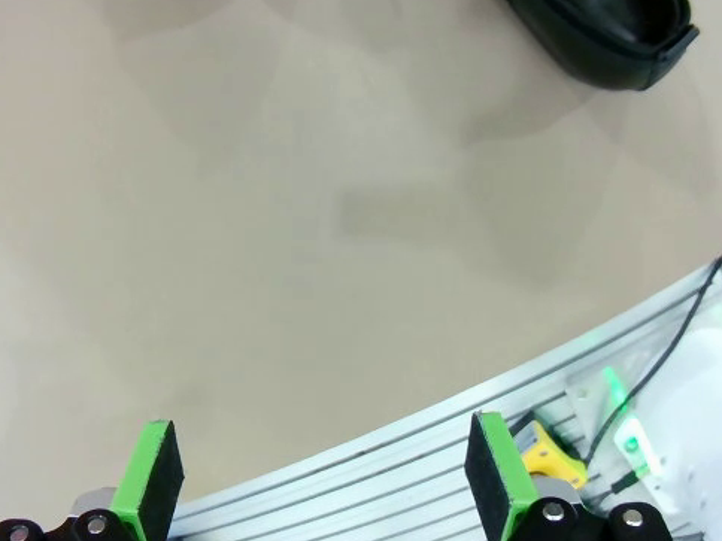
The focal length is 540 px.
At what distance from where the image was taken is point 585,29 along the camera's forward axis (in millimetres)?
211

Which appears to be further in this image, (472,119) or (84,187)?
(84,187)

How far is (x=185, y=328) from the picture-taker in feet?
1.208

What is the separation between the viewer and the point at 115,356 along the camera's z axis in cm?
38.4

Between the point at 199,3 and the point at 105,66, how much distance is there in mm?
78

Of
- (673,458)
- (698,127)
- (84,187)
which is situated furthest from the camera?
(673,458)

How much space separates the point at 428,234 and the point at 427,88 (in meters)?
0.088

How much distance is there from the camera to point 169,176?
13.19 inches

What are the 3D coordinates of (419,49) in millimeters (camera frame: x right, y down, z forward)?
(36, -128, 296)

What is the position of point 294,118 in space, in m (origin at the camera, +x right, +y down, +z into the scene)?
(-0.039, -0.092, 0.316)

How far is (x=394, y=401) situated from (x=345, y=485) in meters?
0.245

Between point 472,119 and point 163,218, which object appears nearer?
point 472,119

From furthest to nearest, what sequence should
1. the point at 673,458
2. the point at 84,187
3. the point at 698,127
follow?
1. the point at 673,458
2. the point at 84,187
3. the point at 698,127

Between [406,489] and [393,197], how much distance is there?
36.5 centimetres

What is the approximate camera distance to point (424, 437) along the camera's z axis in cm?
53.1

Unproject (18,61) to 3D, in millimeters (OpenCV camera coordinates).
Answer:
(-247, -155, 319)

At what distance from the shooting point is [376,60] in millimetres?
301

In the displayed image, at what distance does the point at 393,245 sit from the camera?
33.4 centimetres

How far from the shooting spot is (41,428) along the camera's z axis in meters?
0.421

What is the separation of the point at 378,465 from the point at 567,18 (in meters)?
0.468

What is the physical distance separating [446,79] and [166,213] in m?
0.199

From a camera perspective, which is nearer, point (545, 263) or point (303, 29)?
point (303, 29)

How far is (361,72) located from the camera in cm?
30.4
